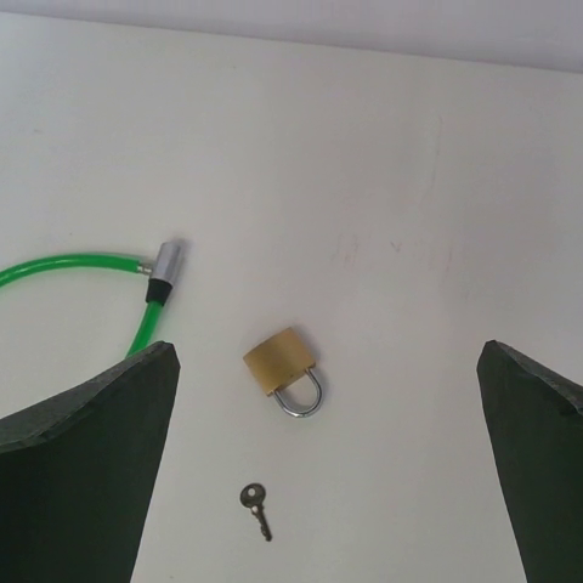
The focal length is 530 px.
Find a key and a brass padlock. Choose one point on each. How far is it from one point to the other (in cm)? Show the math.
Key: at (253, 494), depth ≈ 40.3 cm
Brass padlock: at (282, 361), depth ≈ 43.1 cm
Gap in the image plane ≈ 10.2 cm
Depth gap = 43.1 - 40.3 = 2.8 cm
Total distance = √(gap in the image plane² + depth gap²) = √(10.2² + 2.8²) = 10.6 cm
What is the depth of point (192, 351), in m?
0.454
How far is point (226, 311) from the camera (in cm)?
47.0
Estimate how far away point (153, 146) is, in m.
0.553
